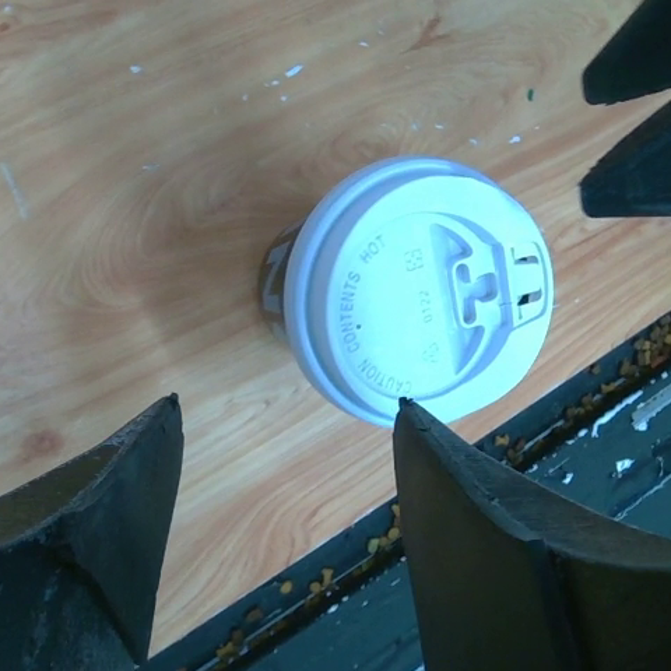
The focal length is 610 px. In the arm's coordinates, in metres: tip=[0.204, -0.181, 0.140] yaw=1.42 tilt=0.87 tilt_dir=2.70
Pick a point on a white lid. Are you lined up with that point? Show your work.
White lid: pixel (420, 276)
Where the gripper would land, going straight down: (195, 359)
Gap right in the picture ≈ 0.052 m
Gap up in the picture ≈ 0.035 m
Picture right, in the arm's axes = (cos(yaw), sin(yaw)) = (cos(1.42), sin(1.42)) = (0.150, 0.989)
Picture up, in the arm's axes = (-sin(yaw), cos(yaw)) = (-0.989, 0.150)
Move = gap right * picture right + gap up * picture up = 0.052 * (0.150, 0.989) + 0.035 * (-0.989, 0.150) = (-0.027, 0.057) m
Goal = tip + move = (0.204, -0.181) + (-0.027, 0.057) = (0.177, -0.124) m
Length of the move = sqrt((-0.027)^2 + 0.057^2) = 0.063 m
Lined up (within 0.02 m)? 0.063 >= 0.02, so no
